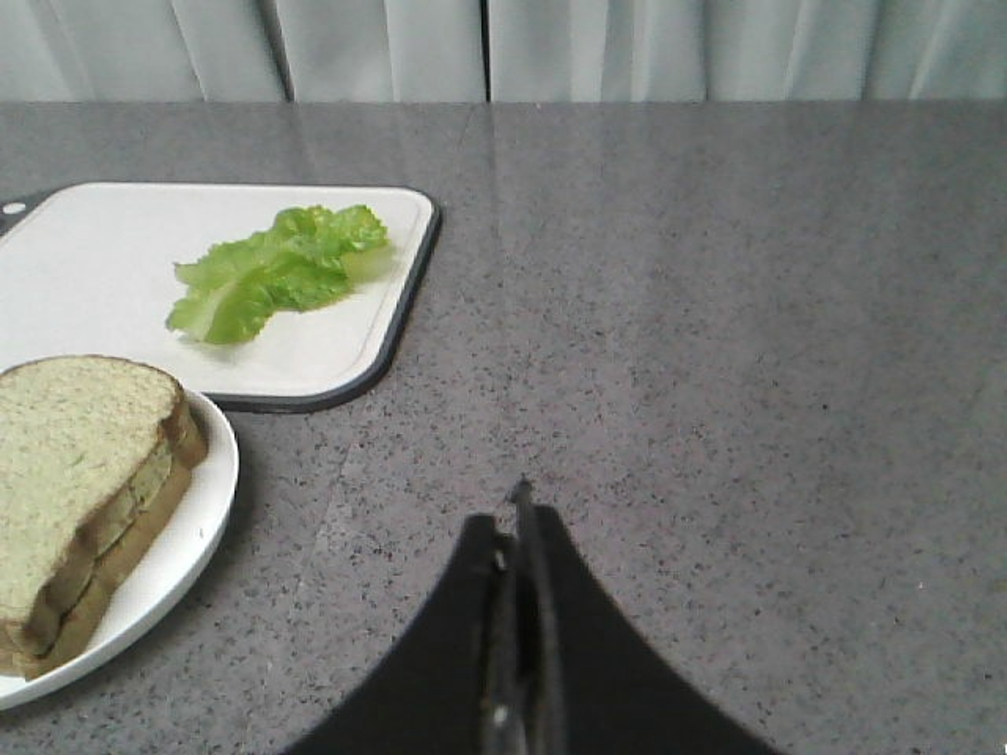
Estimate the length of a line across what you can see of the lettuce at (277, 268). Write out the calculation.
Real size ≈ 14.3 cm
Edges: (167, 318), (381, 223)
Size in the image = √((381 - 167)² + (318 - 223)²) = 234 px
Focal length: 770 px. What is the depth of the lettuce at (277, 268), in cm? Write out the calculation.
Depth = focal length · real size / size in the image = 770 · 14.3 / 234 = 47.1 cm
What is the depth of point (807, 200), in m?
0.555
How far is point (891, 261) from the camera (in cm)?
48.9
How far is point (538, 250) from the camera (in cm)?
52.2
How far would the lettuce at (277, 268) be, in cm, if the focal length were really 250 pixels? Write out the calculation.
Depth = focal length · real size / size in the image = 250 · 14.3 / 234 = 15.3 cm
